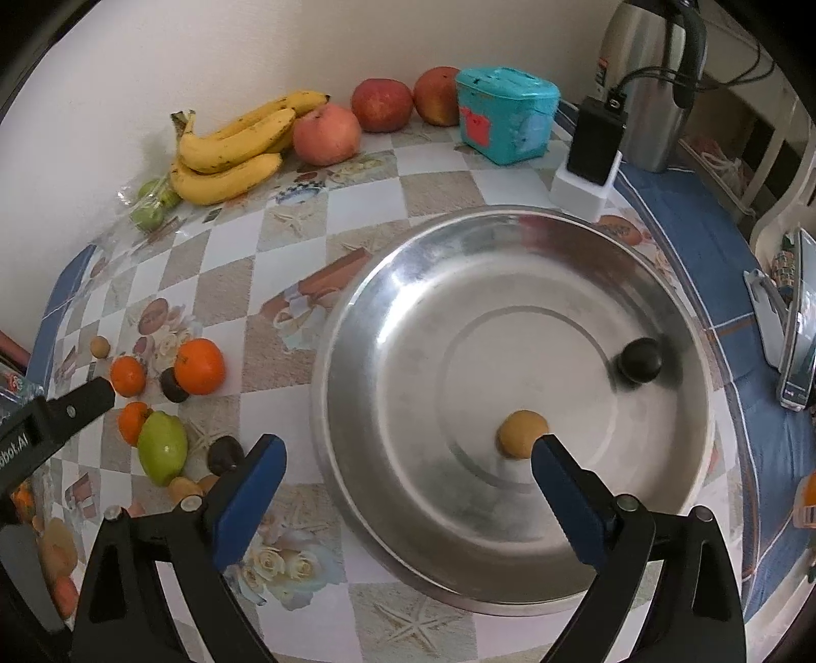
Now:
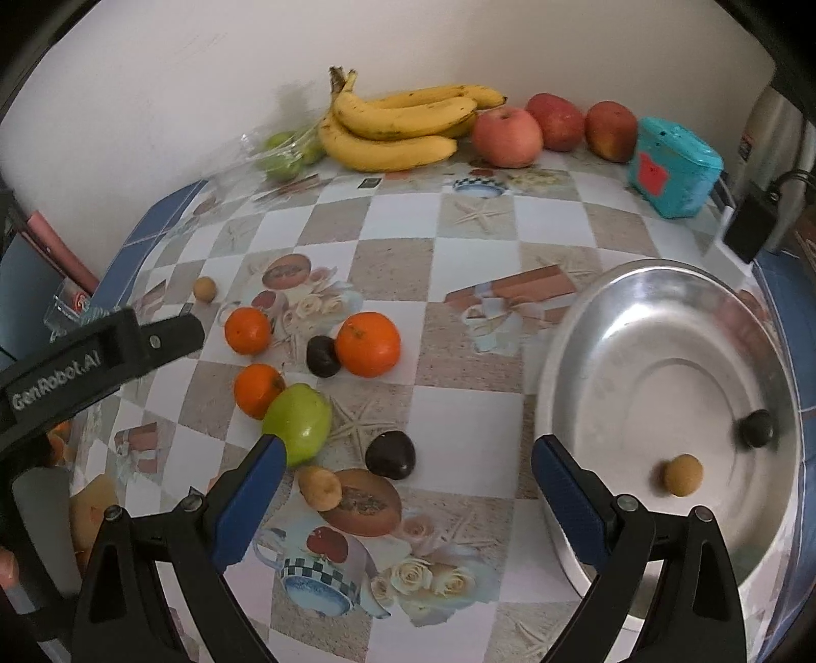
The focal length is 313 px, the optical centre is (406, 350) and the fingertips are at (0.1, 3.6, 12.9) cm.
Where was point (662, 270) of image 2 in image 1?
[464, 220]
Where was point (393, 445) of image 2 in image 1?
[222, 448]
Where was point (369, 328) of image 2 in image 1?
[190, 353]
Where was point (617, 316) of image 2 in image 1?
[417, 282]
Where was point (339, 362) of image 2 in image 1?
[181, 387]
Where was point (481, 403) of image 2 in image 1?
[292, 398]
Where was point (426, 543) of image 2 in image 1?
[272, 531]
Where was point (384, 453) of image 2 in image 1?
[216, 457]
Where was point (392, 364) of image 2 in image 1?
[219, 379]
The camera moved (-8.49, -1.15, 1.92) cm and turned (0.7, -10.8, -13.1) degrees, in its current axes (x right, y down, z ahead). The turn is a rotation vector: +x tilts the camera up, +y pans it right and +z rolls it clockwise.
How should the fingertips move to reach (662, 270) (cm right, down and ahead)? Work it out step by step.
In image 1: (464, 220)
Lens distortion: too large to triangulate
Estimated depth ≈ 15.5 cm
Right of the camera ≈ 17.4 cm
Down from the camera ≈ -5.5 cm
From the fingertips = (right, down, depth) − fingertips = (17.4, -5.5, 15.5) − (0.1, 3.6, 12.9) = (17.3, -9.1, 2.6) cm
Would closing now pinch that exact spot? no
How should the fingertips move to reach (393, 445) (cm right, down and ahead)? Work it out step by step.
In image 1: (222, 448)
Lens distortion: too large to triangulate
Estimated depth ≈ 15.8 cm
Right of the camera = (x − centre x) × depth ÷ focal length = (393 − 406) × 15.8 ÷ 313 = -0.7 cm
Down from the camera = (y − centre y) × depth ÷ focal length = (445 − 350) × 15.8 ÷ 313 = 4.8 cm
From the fingertips = (right, down, depth) − fingertips = (-0.7, 4.8, 15.8) − (0.1, 3.6, 12.9) = (-0.8, 1.2, 2.9) cm
Would closing now pinch that exact spot? no
